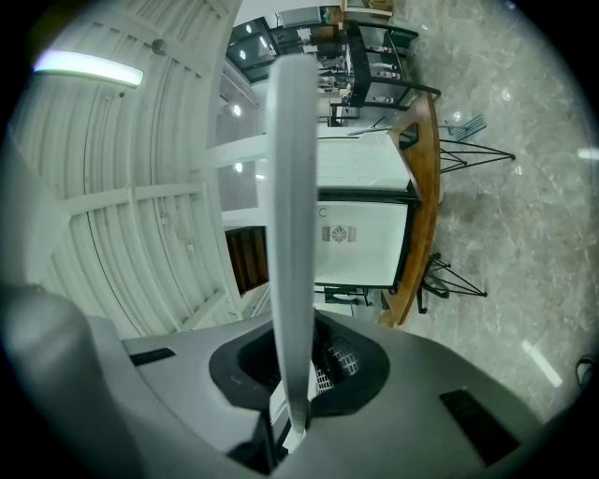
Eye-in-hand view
In camera coordinates, point (390,288) has a depth of 0.6 metres.
In camera coordinates, point (175,223) has a depth of 1.4 metres.
In camera coordinates, point (211,168) has a depth of 1.6 metres.
In camera coordinates, point (242,234) has a depth of 2.4 metres.
In camera coordinates, point (223,264) has a depth of 1.9 metres.
In camera coordinates, point (405,239) has a depth of 0.5 metres.
Between point (390,288) and point (223,264), the distance is 2.1 metres.
Point (225,301) is at a depth of 2.1 metres.
